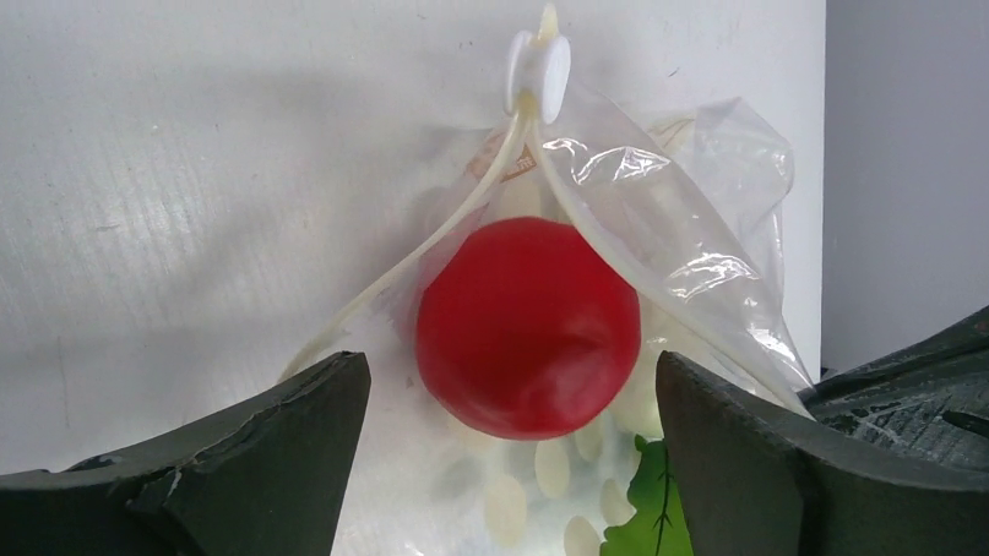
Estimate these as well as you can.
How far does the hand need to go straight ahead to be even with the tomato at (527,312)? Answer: The tomato at (527,312): 25 millimeters.
